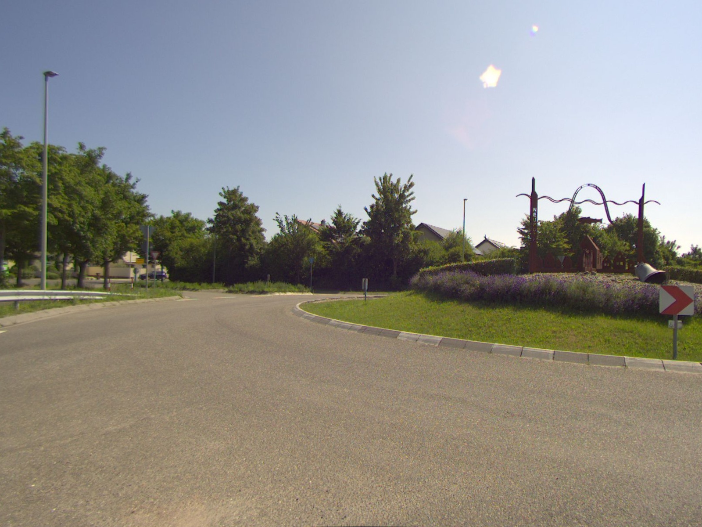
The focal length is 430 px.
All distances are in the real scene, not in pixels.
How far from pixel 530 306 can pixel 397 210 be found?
2946 centimetres

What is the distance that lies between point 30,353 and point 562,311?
10.7 m

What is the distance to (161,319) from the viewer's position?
1129cm

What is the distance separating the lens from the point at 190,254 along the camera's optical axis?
57528mm

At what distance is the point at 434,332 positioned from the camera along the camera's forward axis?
33.3ft

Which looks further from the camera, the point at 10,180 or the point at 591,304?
the point at 10,180

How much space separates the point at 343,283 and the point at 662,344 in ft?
118

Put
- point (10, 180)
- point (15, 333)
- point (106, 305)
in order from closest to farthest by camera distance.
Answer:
point (15, 333) < point (106, 305) < point (10, 180)

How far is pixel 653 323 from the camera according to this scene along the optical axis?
932cm

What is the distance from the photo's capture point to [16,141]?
66.6 ft

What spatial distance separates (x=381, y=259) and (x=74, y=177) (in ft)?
88.9

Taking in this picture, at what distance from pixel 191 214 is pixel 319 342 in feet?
199

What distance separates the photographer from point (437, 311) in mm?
11935

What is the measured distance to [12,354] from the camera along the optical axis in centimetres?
701

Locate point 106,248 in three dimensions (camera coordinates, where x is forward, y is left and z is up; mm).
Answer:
(30781, 16989, 995)

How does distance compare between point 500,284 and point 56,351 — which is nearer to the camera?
point 56,351

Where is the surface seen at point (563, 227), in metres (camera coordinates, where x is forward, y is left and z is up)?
(44.65, -22.33, 3.60)

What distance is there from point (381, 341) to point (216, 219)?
44773mm

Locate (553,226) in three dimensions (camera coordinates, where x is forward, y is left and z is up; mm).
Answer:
(42511, -20274, 3576)

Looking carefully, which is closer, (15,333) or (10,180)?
(15,333)

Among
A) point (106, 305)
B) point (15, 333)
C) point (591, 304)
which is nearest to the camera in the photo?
point (15, 333)

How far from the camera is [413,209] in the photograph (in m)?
43.7

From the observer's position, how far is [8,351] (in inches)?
282
